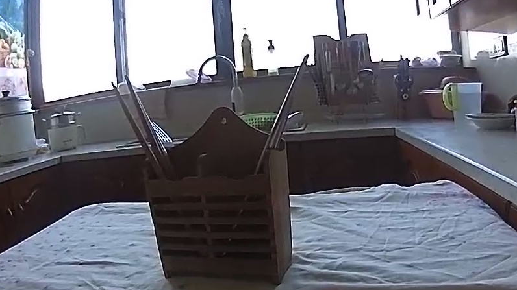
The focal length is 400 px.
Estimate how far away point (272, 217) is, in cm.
39.7
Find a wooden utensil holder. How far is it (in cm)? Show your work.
Location: (215, 225)
Edges: (156, 240), (289, 211)
Span in the image = √((289 − 156)² + (240 − 211)²) = 136 px
True span ≈ 15.5 cm
Depth = focal length × true span / span in the image = 400 × 15.5 / 136 = 45.6 cm
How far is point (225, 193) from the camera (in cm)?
40.4
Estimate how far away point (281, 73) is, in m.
2.092
